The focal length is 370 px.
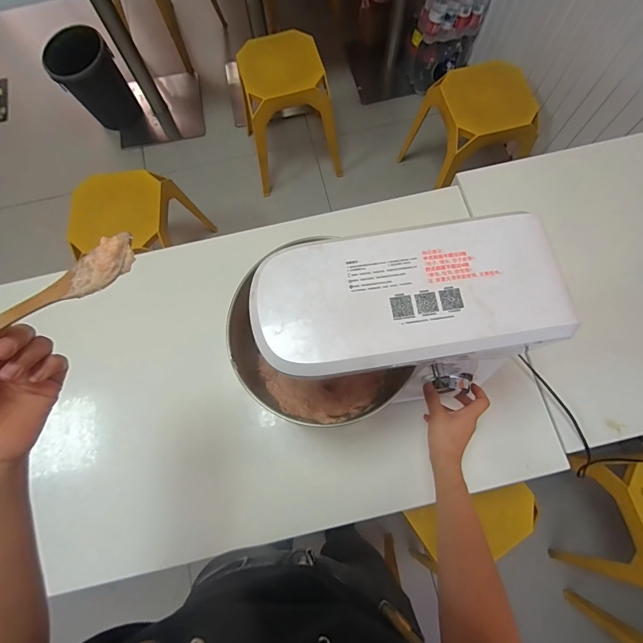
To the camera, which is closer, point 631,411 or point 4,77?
point 631,411

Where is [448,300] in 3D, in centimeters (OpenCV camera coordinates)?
(12.9, -2.1, 37.4)

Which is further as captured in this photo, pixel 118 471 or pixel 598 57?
pixel 598 57

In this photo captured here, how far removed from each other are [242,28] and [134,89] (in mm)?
722

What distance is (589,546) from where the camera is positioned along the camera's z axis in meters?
1.199

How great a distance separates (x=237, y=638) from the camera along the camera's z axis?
0.284 m

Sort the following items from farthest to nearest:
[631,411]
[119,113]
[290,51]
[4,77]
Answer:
[4,77] > [119,113] > [290,51] > [631,411]

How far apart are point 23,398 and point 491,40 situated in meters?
2.000

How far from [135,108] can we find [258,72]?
87.3 cm

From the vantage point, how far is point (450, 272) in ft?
1.256

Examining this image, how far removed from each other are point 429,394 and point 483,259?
0.251 meters

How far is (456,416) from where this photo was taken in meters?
0.534

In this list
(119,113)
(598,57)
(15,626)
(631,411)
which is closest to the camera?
(15,626)

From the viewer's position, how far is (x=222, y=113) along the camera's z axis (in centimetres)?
185.2

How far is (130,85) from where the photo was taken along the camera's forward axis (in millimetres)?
1771

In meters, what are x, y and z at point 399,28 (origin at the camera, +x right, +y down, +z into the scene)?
(0.362, -1.360, 1.711)

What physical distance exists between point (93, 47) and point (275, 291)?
1890 mm

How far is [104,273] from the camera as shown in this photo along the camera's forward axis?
0.757ft

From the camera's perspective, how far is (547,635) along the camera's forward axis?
1.268 metres

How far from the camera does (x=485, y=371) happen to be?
600 mm

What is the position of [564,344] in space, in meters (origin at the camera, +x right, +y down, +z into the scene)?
(0.470, 0.044, 0.714)

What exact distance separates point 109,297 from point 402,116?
1.579m

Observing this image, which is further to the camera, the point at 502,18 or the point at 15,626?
the point at 502,18
